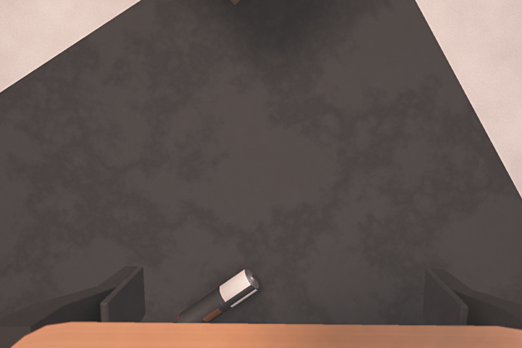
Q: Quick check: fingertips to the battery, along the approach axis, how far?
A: ~69mm.
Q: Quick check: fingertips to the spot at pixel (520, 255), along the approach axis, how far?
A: ~82mm.
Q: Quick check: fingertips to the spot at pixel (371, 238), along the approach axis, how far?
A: ~83mm.
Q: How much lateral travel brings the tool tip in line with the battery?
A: 36mm left.
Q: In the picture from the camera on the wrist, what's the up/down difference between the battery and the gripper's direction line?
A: 38mm down.
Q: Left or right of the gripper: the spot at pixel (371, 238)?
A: Right.
